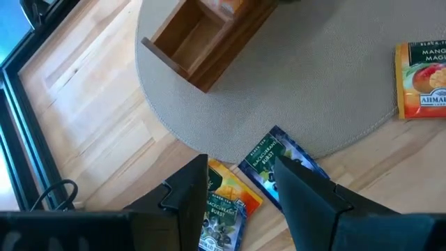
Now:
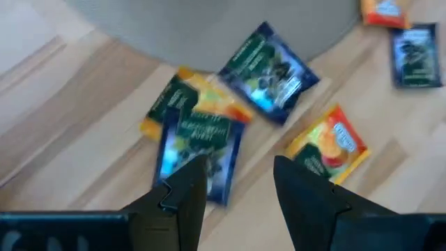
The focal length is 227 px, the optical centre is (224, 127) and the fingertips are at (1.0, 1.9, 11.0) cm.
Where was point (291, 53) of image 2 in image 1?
[302, 151]
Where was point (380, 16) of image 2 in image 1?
[426, 108]
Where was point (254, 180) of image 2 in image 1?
out of view
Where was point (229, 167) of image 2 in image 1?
[236, 243]
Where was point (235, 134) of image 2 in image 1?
[242, 217]
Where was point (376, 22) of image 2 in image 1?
[420, 115]
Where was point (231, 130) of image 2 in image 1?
[238, 212]
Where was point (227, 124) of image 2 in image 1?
[236, 207]
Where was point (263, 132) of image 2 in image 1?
[272, 219]
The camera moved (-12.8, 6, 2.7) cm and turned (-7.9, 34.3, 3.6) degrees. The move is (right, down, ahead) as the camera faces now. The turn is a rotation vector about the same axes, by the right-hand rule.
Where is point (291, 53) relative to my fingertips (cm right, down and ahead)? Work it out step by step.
Same point in image 1: (302, 151)
Lens distortion: small
With the camera's turn undone = (302, 151) rotated by (7.9, -34.3, -3.6) degrees = (162, 118)
Shift in x = 162 - 291 = -129 px
Pixels from centre = 162 - 224 = -62 px
Depth = (focal length * move right - pixels from centre * move ahead) / shift = (227 * (-12.8) - (-62) * 2.7) / (-129) = (-2905.6 - (-167.4)) / (-129) = -2738.2 / (-129) = 21.2 cm
Right of the camera = (x - centre x) * depth / focal length = (291 - 224) * 21.2 / 227 = 6.3 cm
Down from the camera = (y - centre y) * depth / focal length = (53 - 127) * 21.2 / 227 = -6.9 cm
Offset = (right, down, depth) - fingertips = (6.3, -6.9, 21.2) - (1.0, 1.9, 11.0) = (5.3, -8.8, 10.2) cm
Would the fingertips close on that exact spot? no
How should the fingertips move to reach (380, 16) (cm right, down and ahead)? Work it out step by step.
Same point in image 1: (426, 108)
Lens distortion: small
With the camera's turn undone = (426, 108) rotated by (7.9, -34.3, -3.6) degrees = (253, 78)
Shift in x = 253 - 380 = -127 px
Pixels from centre = 253 - 224 = 29 px
Depth = (focal length * move right - pixels from centre * move ahead) / shift = (227 * (-12.8) - 29 * 2.7) / (-127) = (-2905.6 - 78.3) / (-127) = -2983.9 / (-127) = 23.5 cm
Right of the camera ~ 16.4 cm
Down from the camera ~ -11.7 cm
Offset = (right, down, depth) - fingertips = (16.4, -11.7, 23.5) - (1.0, 1.9, 11.0) = (15.4, -13.6, 12.5) cm
Would the fingertips close on that exact spot? no
